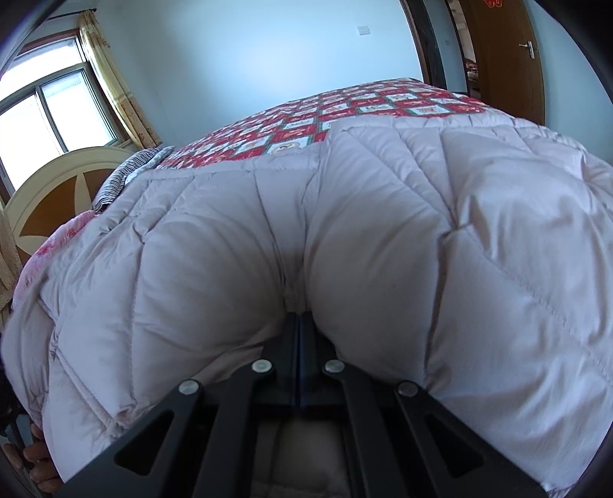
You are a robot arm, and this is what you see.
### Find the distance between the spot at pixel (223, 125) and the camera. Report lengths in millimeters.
1833 mm or so.

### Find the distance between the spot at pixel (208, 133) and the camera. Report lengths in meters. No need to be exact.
1.88 m, roughly.

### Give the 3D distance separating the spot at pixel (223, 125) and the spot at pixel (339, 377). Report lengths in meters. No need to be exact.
Around 2.30 m.

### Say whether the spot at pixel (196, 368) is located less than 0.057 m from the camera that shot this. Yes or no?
No

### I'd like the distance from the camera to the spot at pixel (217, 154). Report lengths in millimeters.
Roughly 555 mm.

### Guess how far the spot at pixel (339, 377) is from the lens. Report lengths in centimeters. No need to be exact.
7 cm or so.

